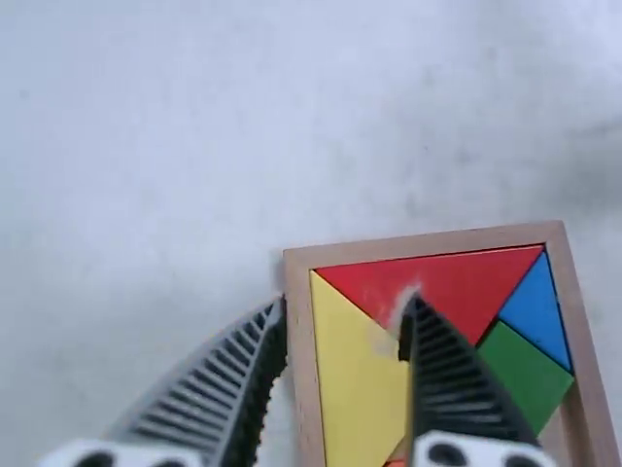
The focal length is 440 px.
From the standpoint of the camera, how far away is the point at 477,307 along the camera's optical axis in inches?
6.84

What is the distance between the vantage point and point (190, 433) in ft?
0.267

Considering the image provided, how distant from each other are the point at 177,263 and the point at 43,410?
7.8 centimetres

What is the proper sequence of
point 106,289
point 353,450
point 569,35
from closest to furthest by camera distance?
point 353,450, point 106,289, point 569,35

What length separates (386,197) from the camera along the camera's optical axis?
19.4 cm

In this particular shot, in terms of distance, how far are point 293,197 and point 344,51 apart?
77mm

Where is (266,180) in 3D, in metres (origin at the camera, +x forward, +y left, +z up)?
(0.197, 0.020, 0.024)

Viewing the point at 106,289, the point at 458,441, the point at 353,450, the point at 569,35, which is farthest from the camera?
the point at 569,35

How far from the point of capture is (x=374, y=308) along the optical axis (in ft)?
0.573

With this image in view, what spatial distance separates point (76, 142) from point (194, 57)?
0.068 meters

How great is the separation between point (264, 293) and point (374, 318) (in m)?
0.047

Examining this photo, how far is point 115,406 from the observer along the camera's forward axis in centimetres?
17.7

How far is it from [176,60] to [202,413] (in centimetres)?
17.7

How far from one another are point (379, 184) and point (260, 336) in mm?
107

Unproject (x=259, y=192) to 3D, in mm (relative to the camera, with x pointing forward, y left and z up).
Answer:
(196, 23, 19)

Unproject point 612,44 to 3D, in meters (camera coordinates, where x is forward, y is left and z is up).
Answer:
(0.209, -0.144, 0.091)

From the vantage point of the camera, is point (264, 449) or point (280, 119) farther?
point (280, 119)

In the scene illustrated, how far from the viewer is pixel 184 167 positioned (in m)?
0.199

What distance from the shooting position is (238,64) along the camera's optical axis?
21.0cm

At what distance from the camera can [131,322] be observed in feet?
0.603

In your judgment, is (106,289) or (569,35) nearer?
(106,289)

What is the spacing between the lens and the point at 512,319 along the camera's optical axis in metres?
0.173

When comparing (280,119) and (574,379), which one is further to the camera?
(280,119)
